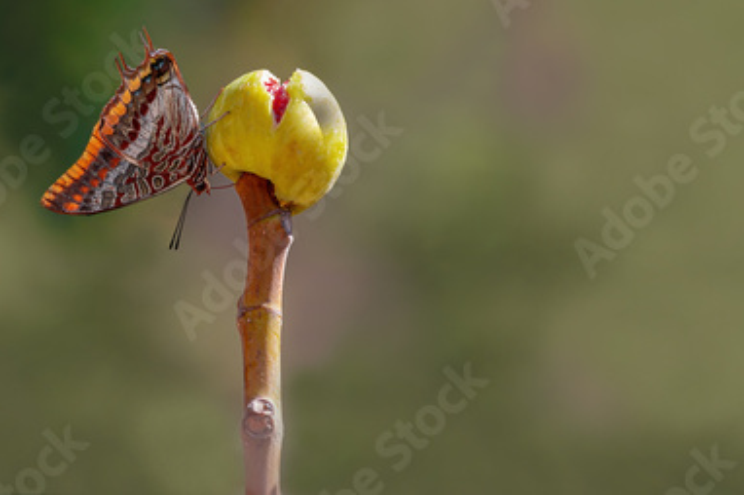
Prompt: Estimate the distance from the camera to the butterfly.
[A] 954 mm [B] 470 mm [C] 3931 mm [D] 1937 mm
Response: B

Prompt: Teleop here, how wide is the butterfly so I can set the jaws?
[A] 42 mm [B] 28 mm
Response: A

Prompt: Any idea how wide the yellow fig fruit is?
[A] 160 mm [B] 37 mm [C] 77 mm
Response: B

